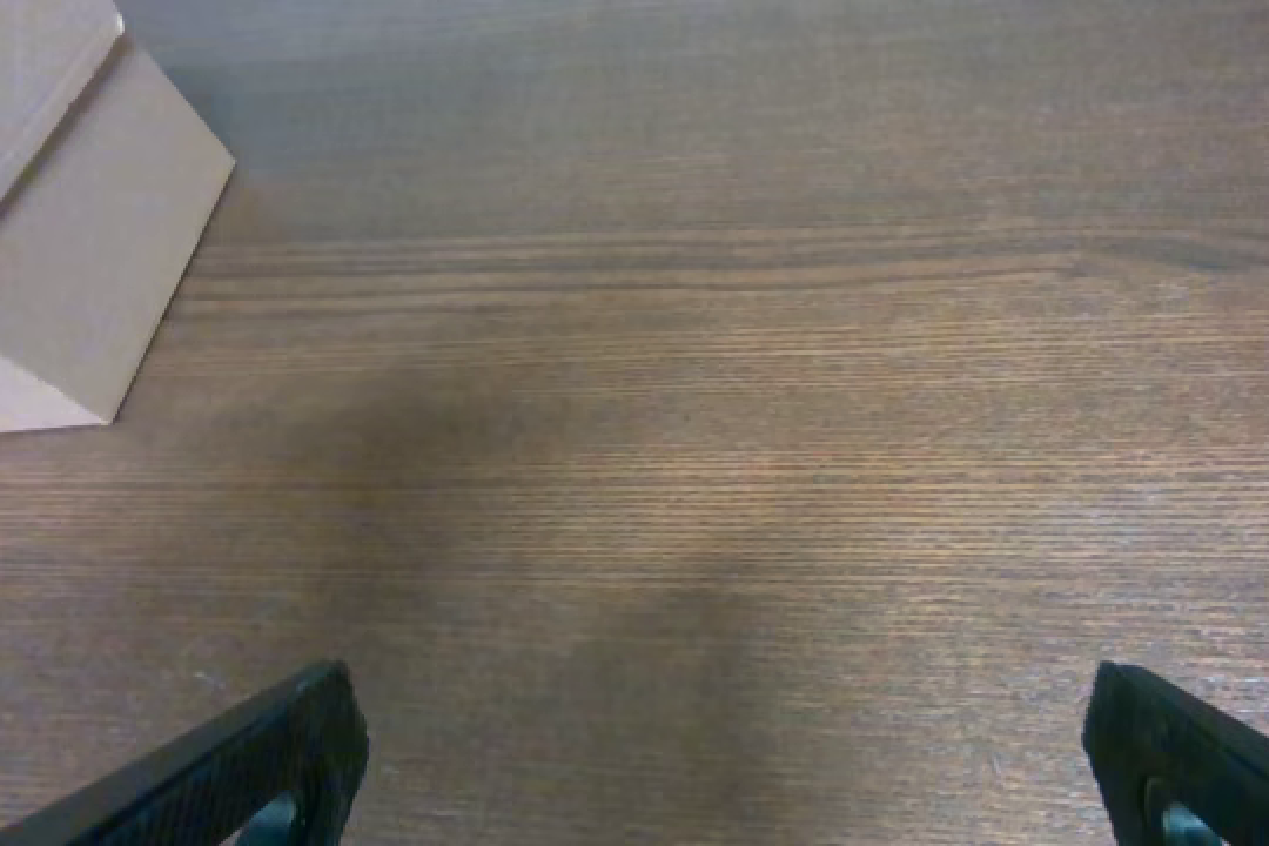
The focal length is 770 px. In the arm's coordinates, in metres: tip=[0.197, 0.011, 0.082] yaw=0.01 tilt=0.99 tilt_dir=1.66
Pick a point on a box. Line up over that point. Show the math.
Box: at (109, 163)
Spot straight below the gripper: (778, 792)
Error right in the picture ≈ -0.222 m
Error up in the picture ≈ 0.189 m
Picture right, in the arm's axes = (cos(yaw), sin(yaw)) = (cos(0.01), sin(0.01)) = (1.000, 0.010)
Picture up, in the arm's axes = (-sin(yaw), cos(yaw)) = (-0.010, 1.000)
Move = error right * picture right + error up * picture up = -0.222 * (1.000, 0.010) + 0.189 * (-0.010, 1.000) = (-0.224, 0.187) m
Goal = tip + move = (0.197, 0.011) + (-0.224, 0.187) = (-0.027, 0.198) m
Distance to move = sqrt((-0.224)^2 + 0.187^2) = 0.292 m
Lined up to begin with (within 0.02 m)? 0.292 >= 0.02, so no
